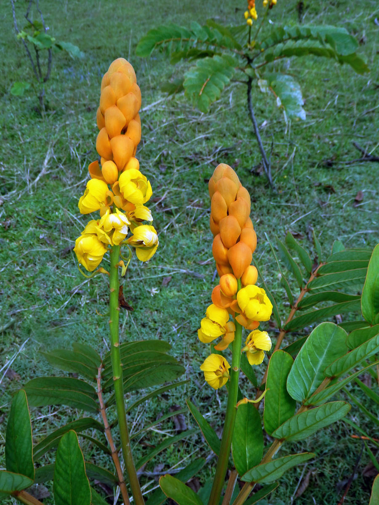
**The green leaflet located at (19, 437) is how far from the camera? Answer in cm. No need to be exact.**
43

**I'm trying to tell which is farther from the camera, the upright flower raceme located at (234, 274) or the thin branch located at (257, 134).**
thin branch

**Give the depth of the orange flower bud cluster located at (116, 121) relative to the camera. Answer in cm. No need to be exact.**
44

